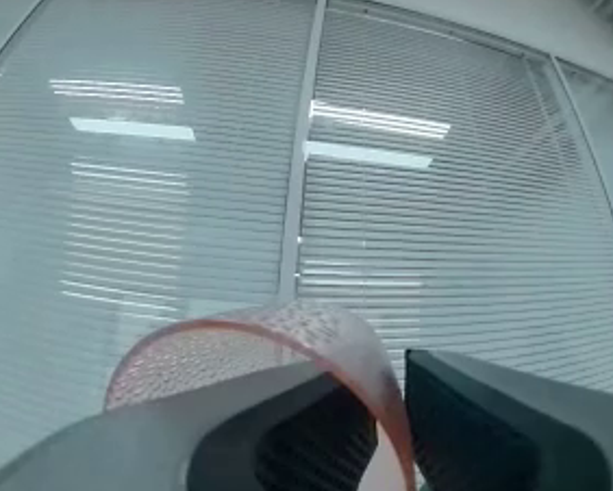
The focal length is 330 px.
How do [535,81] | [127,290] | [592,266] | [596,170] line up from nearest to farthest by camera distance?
[127,290]
[592,266]
[596,170]
[535,81]

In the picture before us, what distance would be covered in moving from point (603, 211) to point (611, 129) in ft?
1.764

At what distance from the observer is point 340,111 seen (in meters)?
0.890

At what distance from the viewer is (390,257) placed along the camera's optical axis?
0.764 meters

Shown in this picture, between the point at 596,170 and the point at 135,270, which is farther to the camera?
the point at 596,170

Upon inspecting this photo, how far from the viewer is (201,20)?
0.969 meters

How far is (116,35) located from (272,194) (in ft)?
2.570

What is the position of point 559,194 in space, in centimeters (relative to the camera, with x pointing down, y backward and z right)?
(-15.0, -85.5, 82.2)

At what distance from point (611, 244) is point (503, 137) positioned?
546mm

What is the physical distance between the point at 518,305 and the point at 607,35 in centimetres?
215.1

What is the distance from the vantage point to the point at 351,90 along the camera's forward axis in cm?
92.2

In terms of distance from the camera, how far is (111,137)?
2.638 ft

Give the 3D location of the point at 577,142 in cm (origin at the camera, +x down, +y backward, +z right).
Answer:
(-38.5, -94.4, 103.7)

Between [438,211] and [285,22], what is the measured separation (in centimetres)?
82.9

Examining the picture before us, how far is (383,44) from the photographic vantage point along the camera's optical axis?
1.008 metres

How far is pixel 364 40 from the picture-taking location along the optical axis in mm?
1008

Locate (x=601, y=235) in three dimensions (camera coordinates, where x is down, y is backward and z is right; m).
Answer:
(0.001, -0.816, 0.970)

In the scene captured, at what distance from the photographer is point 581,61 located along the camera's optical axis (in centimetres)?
111.3

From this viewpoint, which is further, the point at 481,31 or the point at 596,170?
the point at 481,31

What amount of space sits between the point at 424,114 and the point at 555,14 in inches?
57.29

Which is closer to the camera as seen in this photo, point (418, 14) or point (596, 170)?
point (596, 170)

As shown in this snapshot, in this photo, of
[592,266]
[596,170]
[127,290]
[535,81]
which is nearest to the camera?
[127,290]

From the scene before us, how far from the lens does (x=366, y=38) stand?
3.321ft
